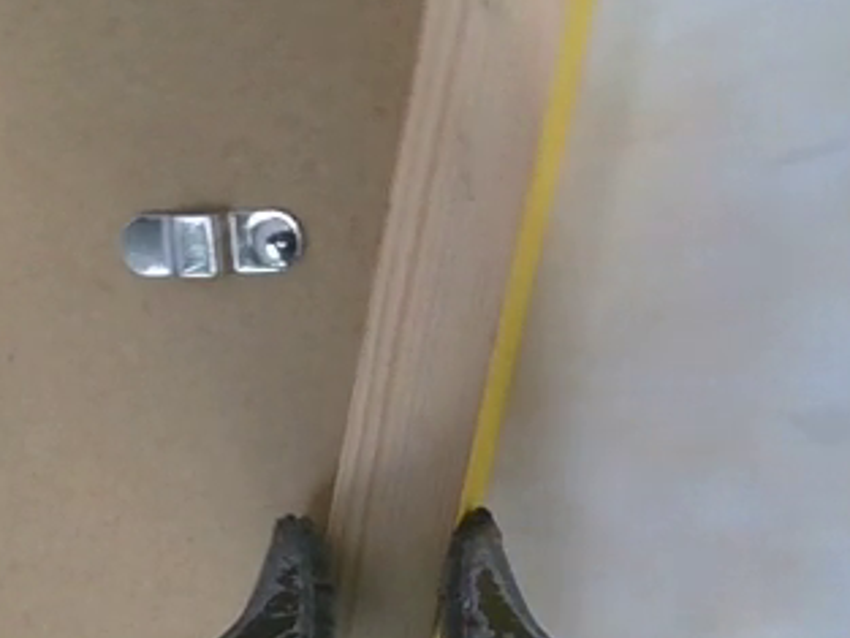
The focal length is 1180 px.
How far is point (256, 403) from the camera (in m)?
0.152
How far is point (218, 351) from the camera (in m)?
0.151
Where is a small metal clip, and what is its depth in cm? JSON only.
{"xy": [183, 245], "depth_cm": 14.7}
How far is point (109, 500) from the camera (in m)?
0.159
